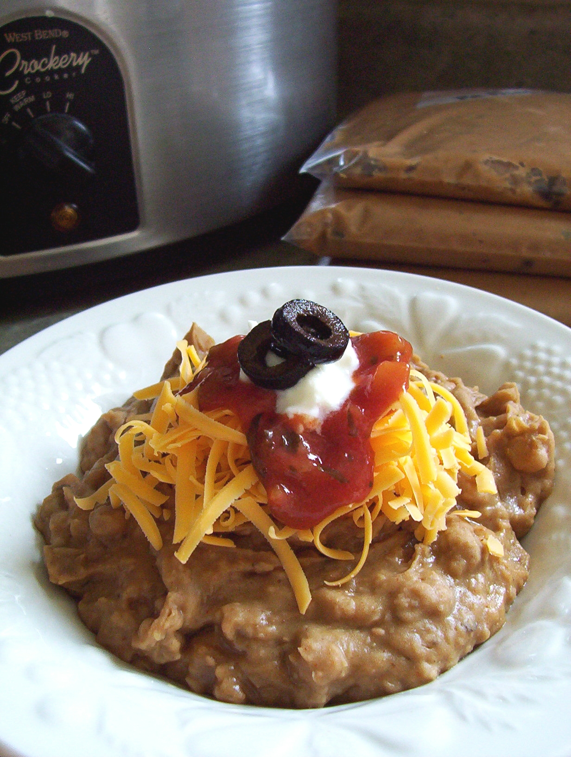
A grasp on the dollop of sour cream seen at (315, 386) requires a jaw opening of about 26 millimetres.
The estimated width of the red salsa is 42 millimetres.
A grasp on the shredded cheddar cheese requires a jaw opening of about 91 millimetres.
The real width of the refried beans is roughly 101 millimetres.
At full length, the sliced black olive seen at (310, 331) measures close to 17 millimetres.
